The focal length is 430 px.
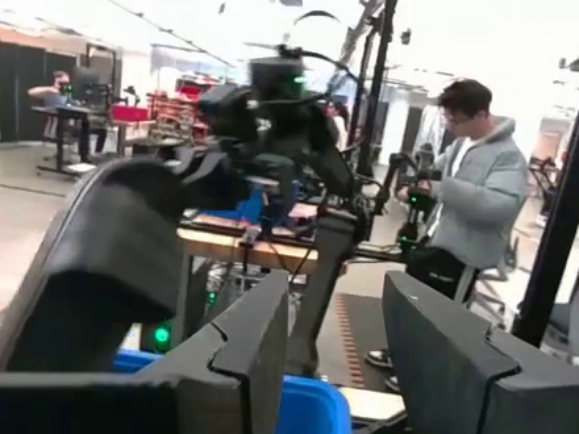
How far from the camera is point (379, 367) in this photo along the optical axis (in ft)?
8.313

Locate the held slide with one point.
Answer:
(99, 275)

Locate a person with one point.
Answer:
(473, 195)

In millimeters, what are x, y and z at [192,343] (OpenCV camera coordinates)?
(-15, 20, 68)

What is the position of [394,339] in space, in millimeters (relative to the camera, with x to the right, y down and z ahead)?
(23, 27, 94)

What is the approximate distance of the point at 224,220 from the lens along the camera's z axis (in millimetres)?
2010

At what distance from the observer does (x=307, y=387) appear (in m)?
0.567

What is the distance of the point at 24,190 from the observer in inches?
184.37

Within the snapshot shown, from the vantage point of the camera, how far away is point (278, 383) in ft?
0.293

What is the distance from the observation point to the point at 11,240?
3.400 meters

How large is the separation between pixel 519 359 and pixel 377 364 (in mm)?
2678

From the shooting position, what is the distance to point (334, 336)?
2.820m

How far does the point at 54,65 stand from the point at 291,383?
663.7cm

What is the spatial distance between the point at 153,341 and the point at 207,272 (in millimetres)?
440

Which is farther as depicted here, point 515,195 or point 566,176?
point 515,195

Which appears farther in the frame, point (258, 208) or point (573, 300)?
point (573, 300)

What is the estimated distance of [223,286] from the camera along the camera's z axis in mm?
2722

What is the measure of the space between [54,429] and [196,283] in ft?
7.176

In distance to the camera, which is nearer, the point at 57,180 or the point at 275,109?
the point at 275,109
